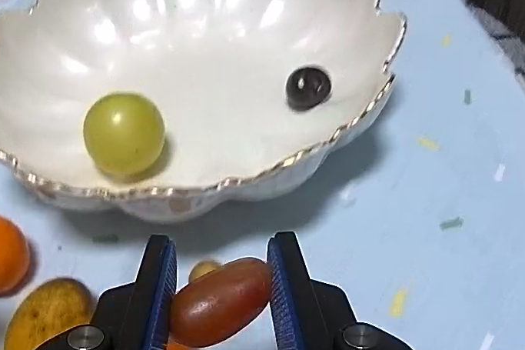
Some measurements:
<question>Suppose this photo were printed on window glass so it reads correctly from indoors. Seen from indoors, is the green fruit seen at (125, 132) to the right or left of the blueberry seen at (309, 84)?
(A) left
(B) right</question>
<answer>(A) left</answer>
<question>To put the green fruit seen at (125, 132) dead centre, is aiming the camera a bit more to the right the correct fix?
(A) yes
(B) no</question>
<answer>(B) no</answer>
